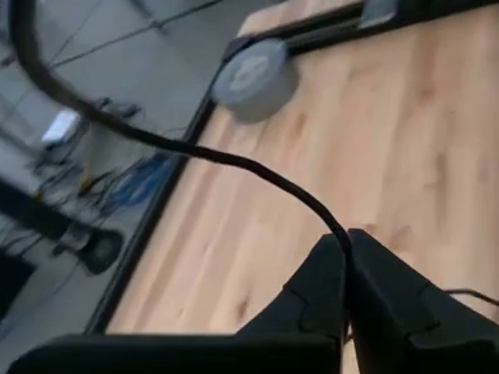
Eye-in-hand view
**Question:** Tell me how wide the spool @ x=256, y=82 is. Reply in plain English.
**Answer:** About 12.5 cm.

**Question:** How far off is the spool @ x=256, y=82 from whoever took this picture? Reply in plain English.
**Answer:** 63.4 cm, roughly.

